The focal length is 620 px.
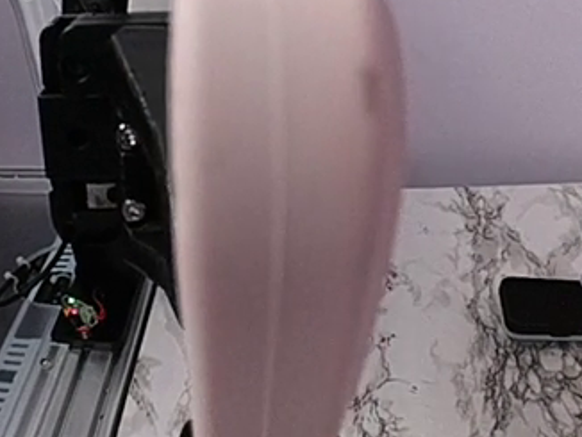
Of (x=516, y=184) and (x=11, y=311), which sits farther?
(x=516, y=184)

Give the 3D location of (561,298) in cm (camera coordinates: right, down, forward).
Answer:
(25.5, 8.1, 54.4)

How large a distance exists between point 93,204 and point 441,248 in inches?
20.14

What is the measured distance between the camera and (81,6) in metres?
0.276

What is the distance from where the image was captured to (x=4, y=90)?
723 millimetres

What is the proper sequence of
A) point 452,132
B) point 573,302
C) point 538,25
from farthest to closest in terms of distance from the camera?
1. point 452,132
2. point 538,25
3. point 573,302

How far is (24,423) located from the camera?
1.506 feet

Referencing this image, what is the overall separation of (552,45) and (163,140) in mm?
697

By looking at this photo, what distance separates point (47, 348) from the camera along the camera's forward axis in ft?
1.734

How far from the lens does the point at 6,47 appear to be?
69.2 centimetres

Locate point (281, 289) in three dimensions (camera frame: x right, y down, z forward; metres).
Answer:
(-0.001, 0.005, 0.042)

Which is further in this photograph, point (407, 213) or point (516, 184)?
point (516, 184)

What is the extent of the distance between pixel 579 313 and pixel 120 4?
0.475 meters

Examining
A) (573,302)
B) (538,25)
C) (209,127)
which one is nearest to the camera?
(209,127)

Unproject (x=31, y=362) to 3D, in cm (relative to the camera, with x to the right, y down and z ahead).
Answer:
(-23.0, 13.6, 51.3)

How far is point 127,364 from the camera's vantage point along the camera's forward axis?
1.709 feet

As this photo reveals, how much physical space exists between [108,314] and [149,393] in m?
0.099

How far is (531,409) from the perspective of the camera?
46.9 centimetres

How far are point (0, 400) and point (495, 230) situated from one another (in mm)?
534

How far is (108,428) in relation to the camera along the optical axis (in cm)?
46.2

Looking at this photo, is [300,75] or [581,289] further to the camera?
[581,289]

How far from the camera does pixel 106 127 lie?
0.172 m
